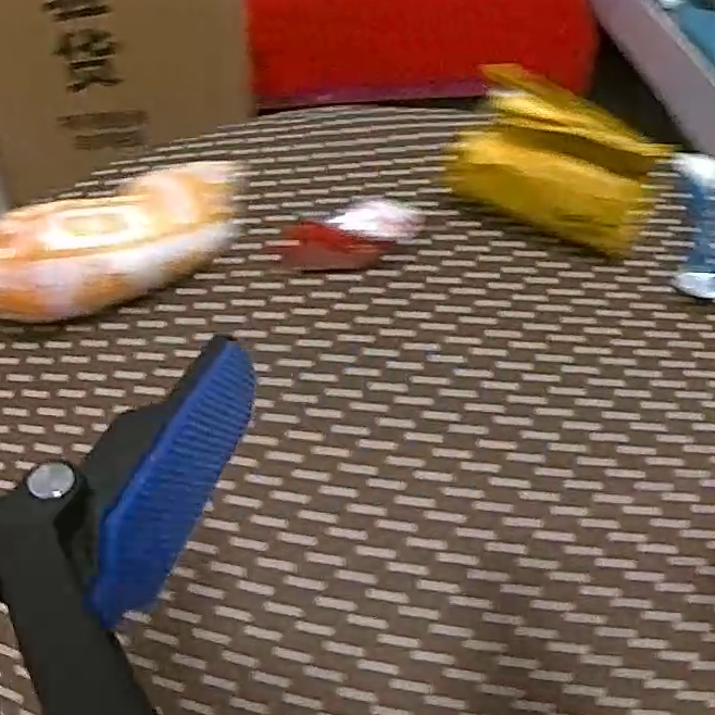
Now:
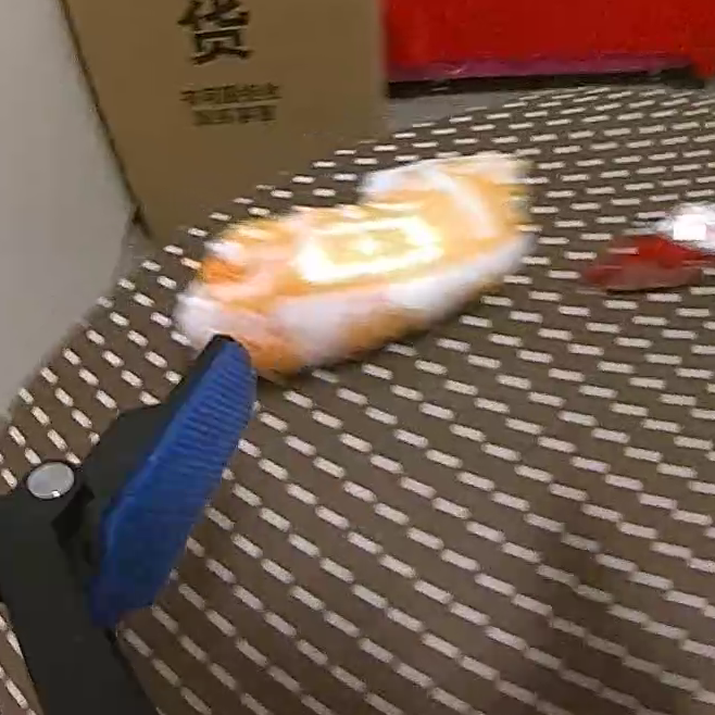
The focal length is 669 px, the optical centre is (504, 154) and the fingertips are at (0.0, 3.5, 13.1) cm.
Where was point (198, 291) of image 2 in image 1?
out of view
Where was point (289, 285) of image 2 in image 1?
[36, 250]
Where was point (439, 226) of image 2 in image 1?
[152, 213]
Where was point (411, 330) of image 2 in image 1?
[134, 294]
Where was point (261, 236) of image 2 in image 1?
[23, 215]
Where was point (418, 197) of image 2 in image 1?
[145, 191]
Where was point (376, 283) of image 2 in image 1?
[97, 252]
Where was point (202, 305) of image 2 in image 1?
out of view
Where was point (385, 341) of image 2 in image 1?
[114, 301]
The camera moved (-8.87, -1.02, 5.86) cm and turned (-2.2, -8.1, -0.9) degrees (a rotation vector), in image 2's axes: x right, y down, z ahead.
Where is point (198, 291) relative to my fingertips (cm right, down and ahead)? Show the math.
Same point in image 1: out of view, so can't triangulate
Depth ≈ 16.8 cm
Right of the camera ≈ -8.4 cm
Down from the camera ≈ 3.8 cm
Offset = (right, down, depth) - fingertips = (-8.4, 3.8, 16.8) - (0.0, 3.5, 13.1) = (-8.4, 0.3, 3.7) cm
Would the fingertips close on that exact spot? no
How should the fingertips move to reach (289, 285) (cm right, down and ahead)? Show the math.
Same point in image 1: (36, 250)
Lens distortion: too large to triangulate
Depth ≈ 17.4 cm
Right of the camera ≈ -5.9 cm
Down from the camera ≈ 3.6 cm
Offset = (right, down, depth) - fingertips = (-5.9, 3.6, 17.4) - (0.0, 3.5, 13.1) = (-5.9, 0.1, 4.3) cm
Would the fingertips close on that exact spot? no
